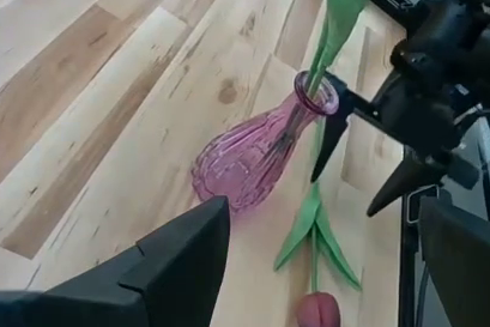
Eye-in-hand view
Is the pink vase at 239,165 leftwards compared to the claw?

yes

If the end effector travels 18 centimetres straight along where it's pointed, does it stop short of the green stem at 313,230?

yes

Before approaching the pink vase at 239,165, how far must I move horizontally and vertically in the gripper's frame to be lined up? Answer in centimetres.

left by 5.3 centimetres, down by 6.0 centimetres

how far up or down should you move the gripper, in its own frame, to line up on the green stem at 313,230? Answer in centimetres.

down by 15.7 centimetres

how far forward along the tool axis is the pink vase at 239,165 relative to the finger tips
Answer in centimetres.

18.4 centimetres

